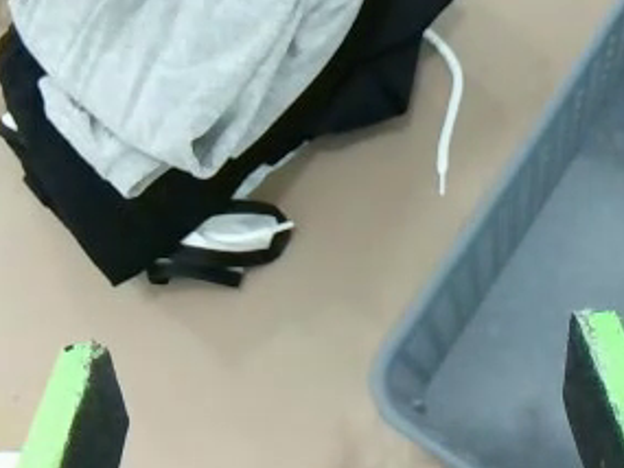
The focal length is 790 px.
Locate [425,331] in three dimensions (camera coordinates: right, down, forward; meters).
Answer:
(0.049, 0.043, 0.343)

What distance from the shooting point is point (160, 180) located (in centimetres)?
42.4

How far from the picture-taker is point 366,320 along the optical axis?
0.453 meters

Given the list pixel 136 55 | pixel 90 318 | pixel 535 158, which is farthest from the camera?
pixel 90 318

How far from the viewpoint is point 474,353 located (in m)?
0.431

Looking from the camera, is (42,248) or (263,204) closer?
(263,204)

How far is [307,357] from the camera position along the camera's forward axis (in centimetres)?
45.3

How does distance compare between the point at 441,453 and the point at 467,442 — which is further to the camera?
the point at 467,442

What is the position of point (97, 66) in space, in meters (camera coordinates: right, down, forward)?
(-0.119, -0.089, 0.420)

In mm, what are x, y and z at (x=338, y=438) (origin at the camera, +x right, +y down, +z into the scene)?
(13, 115, 436)

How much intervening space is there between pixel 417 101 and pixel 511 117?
0.060m

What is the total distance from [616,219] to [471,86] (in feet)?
0.405

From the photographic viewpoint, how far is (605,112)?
0.456 m

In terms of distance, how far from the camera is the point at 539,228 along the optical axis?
17.50 inches

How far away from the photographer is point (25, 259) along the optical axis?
50.5 centimetres

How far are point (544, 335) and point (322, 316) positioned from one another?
0.412 feet

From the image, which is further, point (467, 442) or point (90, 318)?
point (90, 318)

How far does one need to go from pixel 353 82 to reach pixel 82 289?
0.701 ft

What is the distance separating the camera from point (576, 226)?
17.34 inches

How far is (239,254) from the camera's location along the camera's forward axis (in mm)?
452

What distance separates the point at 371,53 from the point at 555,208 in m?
0.139

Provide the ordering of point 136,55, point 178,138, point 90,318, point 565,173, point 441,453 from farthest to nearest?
point 90,318
point 565,173
point 136,55
point 178,138
point 441,453

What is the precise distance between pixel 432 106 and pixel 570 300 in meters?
0.148
